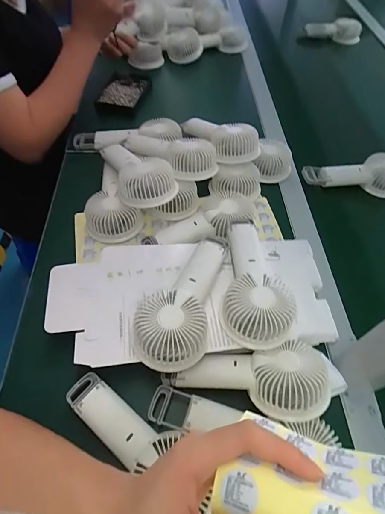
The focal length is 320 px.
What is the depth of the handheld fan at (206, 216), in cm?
49.2
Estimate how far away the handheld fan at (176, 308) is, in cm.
39.0
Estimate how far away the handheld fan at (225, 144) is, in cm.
58.9
